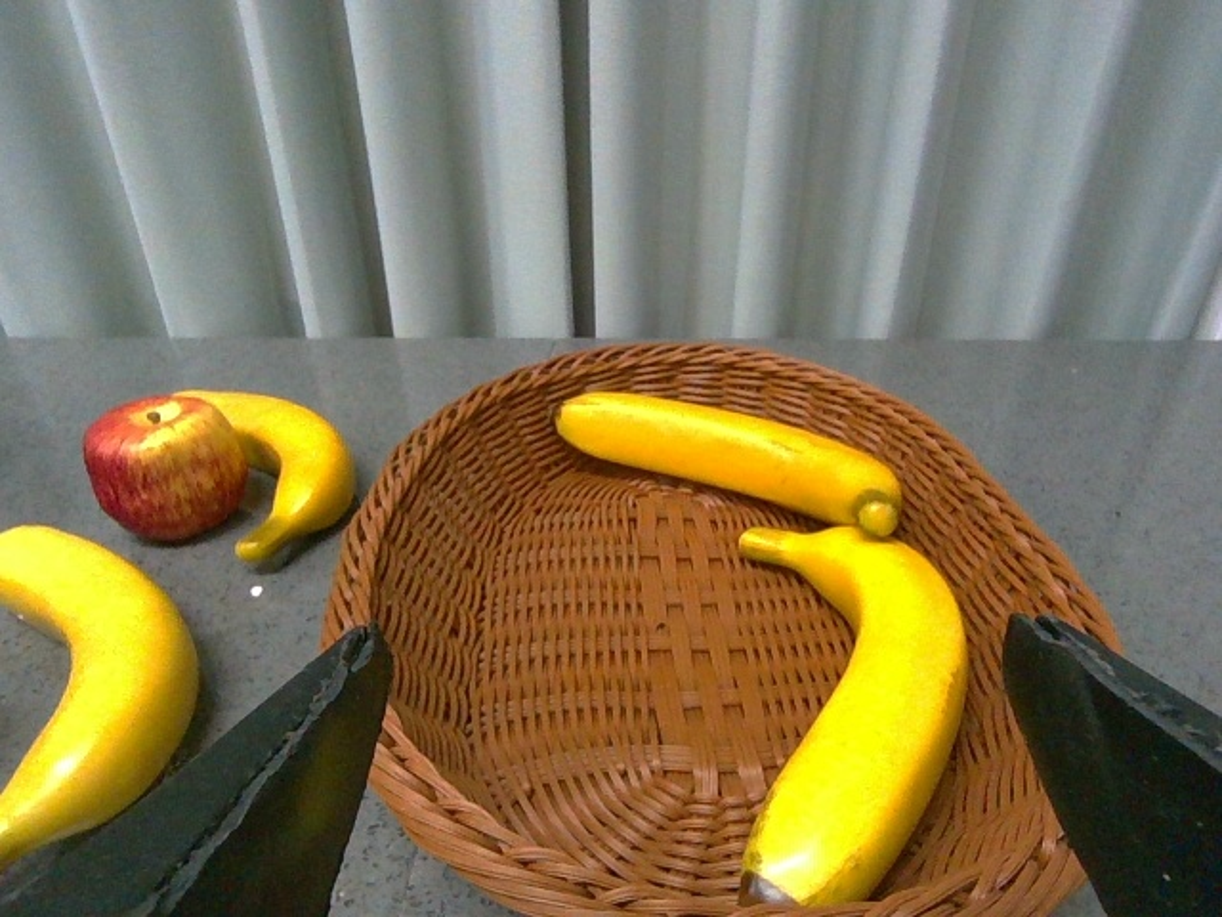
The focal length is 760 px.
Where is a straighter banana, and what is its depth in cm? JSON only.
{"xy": [726, 453], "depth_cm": 38.0}
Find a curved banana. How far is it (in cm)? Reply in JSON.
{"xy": [871, 726], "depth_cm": 23.0}
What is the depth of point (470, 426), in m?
0.38
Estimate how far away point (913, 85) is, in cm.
55.7
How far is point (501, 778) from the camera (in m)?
0.26
